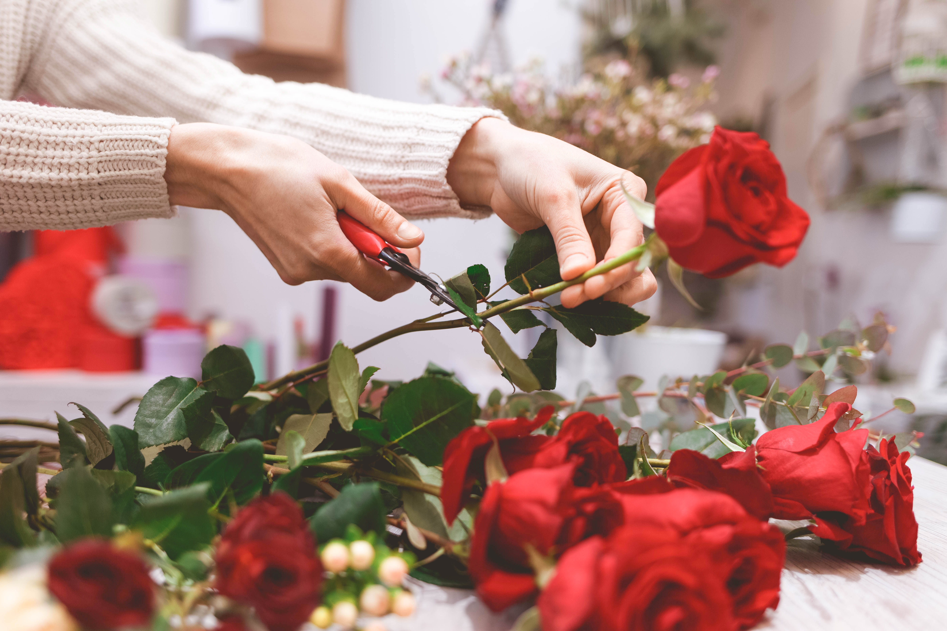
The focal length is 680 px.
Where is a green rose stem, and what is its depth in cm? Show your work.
Pixel: (466, 322)
Edges: (258, 388), (648, 243)
Apparent size = sqrt((648 - 258)^2 + (388 - 243)^2) = 416 px
Real size: about 17.6 cm
Depth = focal length * real size / apparent size = 680 * 17.6 / 416 = 28.8 cm
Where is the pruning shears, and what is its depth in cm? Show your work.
Pixel: (391, 257)
Edges: (338, 218), (460, 309)
Apparent size = sqrt((460 - 338)^2 + (309 - 218)^2) = 152 px
Real size: about 8.0 cm
Depth = focal length * real size / apparent size = 680 * 8.0 / 152 = 35.8 cm
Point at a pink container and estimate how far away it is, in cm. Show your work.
Pixel: (173, 352)
Edges: (142, 354), (205, 350)
Apparent size = sqrt((205 - 142)^2 + (354 - 350)^2) = 63 px
Real size: about 9.6 cm
Depth = focal length * real size / apparent size = 680 * 9.6 / 63 = 103.6 cm
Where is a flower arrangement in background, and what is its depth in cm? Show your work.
Pixel: (596, 109)
Edges: (422, 80), (712, 129)
Apparent size = sqrt((712 - 422)^2 + (129 - 80)^2) = 294 px
Real size: about 31.3 cm
Depth = focal length * real size / apparent size = 680 * 31.3 / 294 = 72.4 cm
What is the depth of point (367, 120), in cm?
43.3
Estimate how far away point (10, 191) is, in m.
0.352
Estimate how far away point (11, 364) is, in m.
0.985
